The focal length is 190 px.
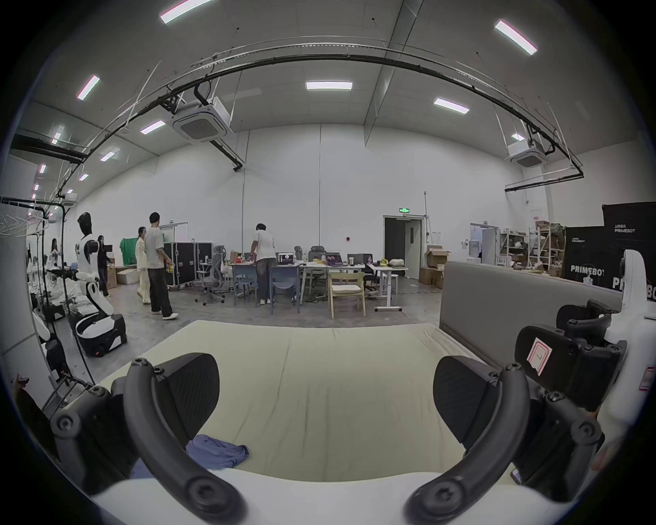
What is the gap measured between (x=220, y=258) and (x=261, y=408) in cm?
344.6

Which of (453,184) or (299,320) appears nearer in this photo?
(299,320)

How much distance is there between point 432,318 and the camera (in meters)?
2.758

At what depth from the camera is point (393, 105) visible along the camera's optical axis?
4.347 m

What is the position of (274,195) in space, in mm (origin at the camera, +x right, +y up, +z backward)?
(-1715, 2174, -5846)

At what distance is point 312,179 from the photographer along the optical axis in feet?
19.120

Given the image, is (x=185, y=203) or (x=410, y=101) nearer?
(x=410, y=101)

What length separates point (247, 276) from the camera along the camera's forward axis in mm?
3295

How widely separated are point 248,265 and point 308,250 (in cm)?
288.7

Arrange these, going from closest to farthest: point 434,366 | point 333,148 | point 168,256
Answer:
1. point 434,366
2. point 168,256
3. point 333,148

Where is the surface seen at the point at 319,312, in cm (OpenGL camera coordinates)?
(-15.3, -83.6, -322.7)

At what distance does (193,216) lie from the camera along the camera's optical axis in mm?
5831

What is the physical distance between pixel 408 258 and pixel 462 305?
618.3 cm

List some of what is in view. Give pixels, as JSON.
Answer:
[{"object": "crumpled blue shirt", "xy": [216, 454]}]

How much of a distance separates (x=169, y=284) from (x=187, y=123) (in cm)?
384.6

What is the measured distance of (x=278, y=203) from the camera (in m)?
5.870

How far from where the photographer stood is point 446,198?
19.516ft

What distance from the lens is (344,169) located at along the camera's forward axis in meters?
5.819
